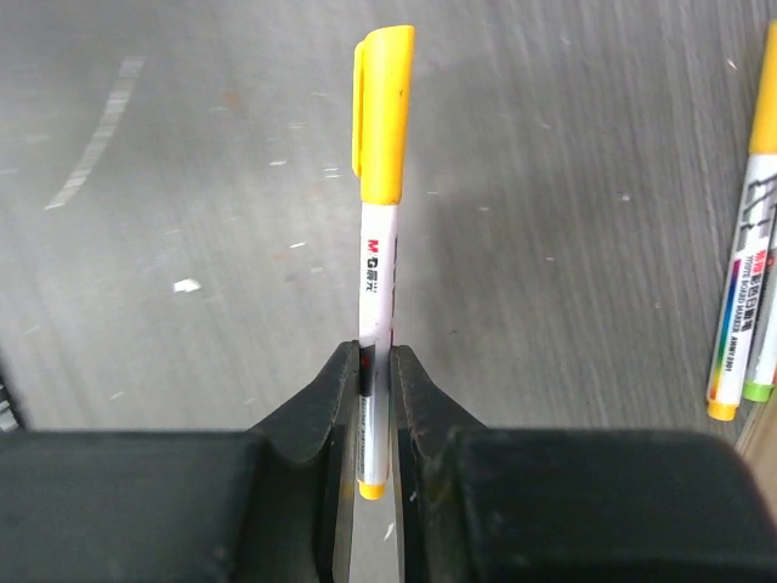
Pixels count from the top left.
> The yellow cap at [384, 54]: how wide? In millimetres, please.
14mm.
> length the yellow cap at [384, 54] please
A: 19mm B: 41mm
B
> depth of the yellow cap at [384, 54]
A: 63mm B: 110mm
B
